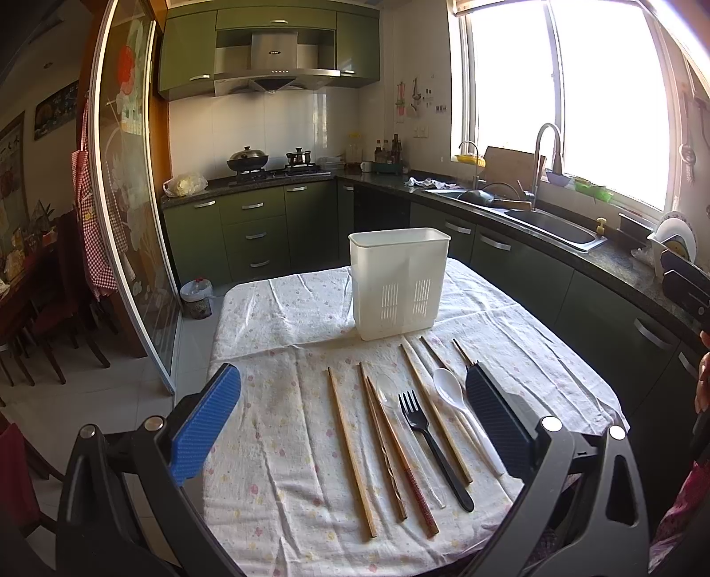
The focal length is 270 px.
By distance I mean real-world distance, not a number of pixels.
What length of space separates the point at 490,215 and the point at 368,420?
84.8 centimetres

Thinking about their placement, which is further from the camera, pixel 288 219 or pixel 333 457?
pixel 288 219

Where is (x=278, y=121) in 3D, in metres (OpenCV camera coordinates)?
(-0.639, -1.459, 1.970)

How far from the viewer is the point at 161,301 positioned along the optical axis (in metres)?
1.30

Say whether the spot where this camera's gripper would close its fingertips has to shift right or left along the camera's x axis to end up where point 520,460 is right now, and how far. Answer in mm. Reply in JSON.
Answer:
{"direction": "right", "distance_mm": 51}

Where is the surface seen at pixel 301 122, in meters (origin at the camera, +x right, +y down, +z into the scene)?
(-0.448, -1.489, 2.068)

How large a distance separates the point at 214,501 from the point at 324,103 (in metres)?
2.68

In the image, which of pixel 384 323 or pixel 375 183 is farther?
pixel 375 183

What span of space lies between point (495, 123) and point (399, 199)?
860 mm

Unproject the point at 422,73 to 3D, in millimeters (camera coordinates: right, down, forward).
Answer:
(505, -1565, 1461)

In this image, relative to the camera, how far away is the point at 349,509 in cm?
20.0

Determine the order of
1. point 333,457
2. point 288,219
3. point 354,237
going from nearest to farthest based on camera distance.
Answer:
point 333,457, point 354,237, point 288,219

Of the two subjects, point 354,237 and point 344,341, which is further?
point 344,341

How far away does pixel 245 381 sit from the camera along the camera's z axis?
348mm

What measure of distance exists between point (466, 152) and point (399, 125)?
650mm

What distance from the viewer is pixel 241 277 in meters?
1.95

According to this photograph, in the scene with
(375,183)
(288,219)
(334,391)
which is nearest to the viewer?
(334,391)

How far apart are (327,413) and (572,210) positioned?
133.9cm

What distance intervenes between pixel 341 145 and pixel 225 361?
96.26 inches

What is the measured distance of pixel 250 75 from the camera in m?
1.34

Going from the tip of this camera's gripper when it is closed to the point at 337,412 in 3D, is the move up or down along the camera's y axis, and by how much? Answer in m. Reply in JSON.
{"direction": "down", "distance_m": 0.113}

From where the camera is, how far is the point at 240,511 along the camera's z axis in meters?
0.19

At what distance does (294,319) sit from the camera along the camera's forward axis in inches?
18.79

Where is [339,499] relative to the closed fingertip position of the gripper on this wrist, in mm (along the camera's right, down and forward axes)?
(-12, 170, 79)

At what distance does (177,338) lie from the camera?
1436 mm

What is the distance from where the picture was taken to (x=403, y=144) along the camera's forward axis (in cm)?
191.1

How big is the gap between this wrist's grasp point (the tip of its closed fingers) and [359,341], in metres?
0.30
